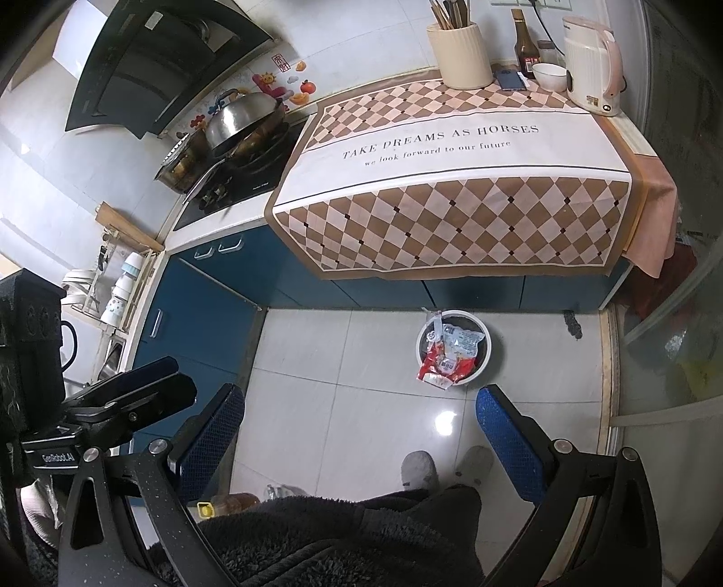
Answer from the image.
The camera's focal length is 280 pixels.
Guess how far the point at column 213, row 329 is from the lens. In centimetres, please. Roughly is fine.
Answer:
129 centimetres
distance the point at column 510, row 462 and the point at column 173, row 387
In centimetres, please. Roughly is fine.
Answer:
15 centimetres
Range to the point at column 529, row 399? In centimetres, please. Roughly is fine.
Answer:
88 centimetres
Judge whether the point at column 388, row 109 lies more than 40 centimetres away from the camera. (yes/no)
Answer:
yes
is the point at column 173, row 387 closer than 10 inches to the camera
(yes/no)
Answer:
yes
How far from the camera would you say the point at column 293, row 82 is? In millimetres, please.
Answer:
774 millimetres
